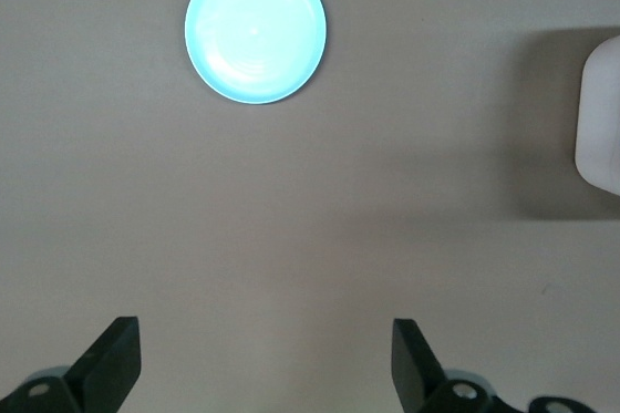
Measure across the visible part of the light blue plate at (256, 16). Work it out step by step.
Actual size ≈ 18.4 cm
Opposite edges: (185, 29), (326, 29)
Apparent size = 326 − 185 = 141 px
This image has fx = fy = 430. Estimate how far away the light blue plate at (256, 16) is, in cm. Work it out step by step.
Distance from the camera = focal length × actual size ÷ apparent size = 430 × 18.4 ÷ 141 = 56.1 cm
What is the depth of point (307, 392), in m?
0.66
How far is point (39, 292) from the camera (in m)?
0.65
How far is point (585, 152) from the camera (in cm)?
54.6
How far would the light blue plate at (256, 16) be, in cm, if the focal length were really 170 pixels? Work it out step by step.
Distance from the camera = focal length × actual size ÷ apparent size = 170 × 18.4 ÷ 141 = 22.2 cm
